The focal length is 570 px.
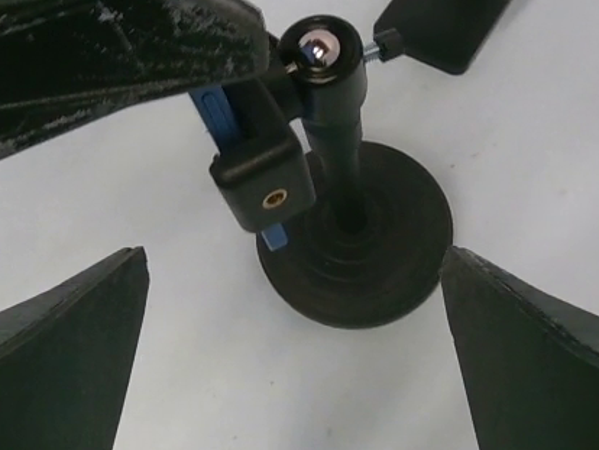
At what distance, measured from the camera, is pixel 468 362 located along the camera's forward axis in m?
0.128

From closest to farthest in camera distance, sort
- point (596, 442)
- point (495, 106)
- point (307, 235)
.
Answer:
1. point (596, 442)
2. point (307, 235)
3. point (495, 106)

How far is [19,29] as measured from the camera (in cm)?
8.9

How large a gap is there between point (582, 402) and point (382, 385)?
23.4cm

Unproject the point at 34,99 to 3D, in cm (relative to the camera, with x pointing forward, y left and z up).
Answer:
(10.0, 4.8, 2.3)

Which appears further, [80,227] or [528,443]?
[80,227]

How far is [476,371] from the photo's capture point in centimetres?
12.2

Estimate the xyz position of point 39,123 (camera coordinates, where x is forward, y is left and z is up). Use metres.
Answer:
(0.104, 0.048, 0.019)

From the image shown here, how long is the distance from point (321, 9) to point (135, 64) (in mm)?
327

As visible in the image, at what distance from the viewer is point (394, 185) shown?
331 millimetres

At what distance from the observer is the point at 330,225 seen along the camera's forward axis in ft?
1.062

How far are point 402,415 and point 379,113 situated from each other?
183 mm

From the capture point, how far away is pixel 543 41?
36.7 centimetres

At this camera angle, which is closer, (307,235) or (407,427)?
(407,427)

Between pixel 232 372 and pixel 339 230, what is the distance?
0.098 m

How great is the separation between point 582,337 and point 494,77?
1.010 feet

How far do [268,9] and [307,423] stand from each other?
0.926 ft

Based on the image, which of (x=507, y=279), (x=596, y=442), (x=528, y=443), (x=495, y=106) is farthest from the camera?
(x=495, y=106)

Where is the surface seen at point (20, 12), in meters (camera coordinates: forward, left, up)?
(0.087, 0.044, 0.033)

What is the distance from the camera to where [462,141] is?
1.142 feet

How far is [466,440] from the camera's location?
28.8 cm

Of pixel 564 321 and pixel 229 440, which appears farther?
pixel 229 440

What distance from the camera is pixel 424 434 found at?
0.957 feet
